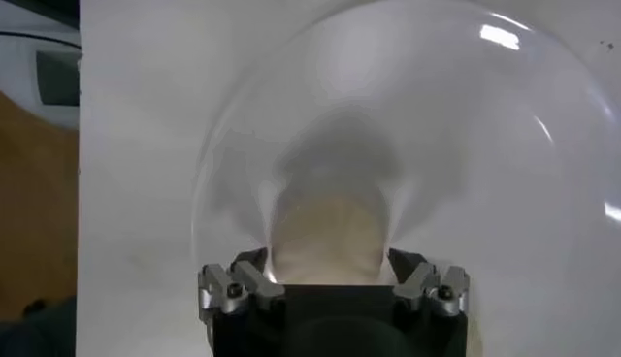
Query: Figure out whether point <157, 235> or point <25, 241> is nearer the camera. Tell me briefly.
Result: Should be point <157, 235>.
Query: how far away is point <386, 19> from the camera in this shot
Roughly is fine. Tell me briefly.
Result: I'd say 22 cm.
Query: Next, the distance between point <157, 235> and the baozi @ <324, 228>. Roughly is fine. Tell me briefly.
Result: ~13 cm
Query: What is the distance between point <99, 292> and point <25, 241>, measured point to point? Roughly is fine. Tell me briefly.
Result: They're about 104 cm apart.
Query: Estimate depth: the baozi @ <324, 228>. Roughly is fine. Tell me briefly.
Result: It's roughly 26 cm from the lens.
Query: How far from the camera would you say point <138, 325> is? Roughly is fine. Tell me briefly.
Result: Its depth is about 25 cm.
